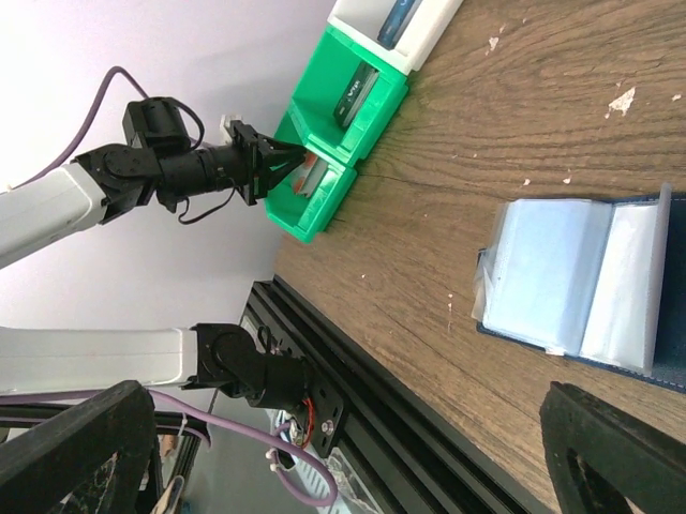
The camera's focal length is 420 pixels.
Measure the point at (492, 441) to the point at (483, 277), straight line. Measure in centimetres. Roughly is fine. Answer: 12 cm
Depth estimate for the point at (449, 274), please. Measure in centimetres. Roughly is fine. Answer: 37 cm
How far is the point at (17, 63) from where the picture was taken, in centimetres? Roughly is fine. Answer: 57 cm
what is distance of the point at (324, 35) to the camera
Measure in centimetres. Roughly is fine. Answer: 57 cm
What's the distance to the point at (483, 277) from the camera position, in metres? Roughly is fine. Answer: 0.31 m
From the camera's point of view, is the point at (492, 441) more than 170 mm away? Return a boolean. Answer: true
